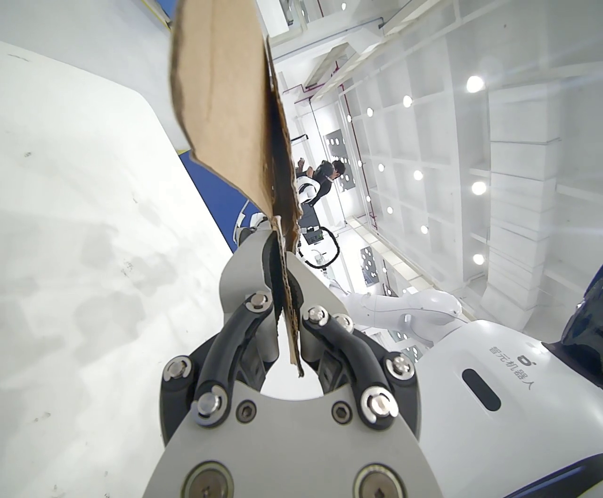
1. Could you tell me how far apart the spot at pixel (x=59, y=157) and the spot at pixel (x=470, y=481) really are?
About 696 mm.
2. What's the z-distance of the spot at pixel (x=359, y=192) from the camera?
About 7120 mm.
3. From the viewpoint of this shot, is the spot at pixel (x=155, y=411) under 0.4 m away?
Yes.
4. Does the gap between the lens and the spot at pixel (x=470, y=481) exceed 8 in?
Yes.
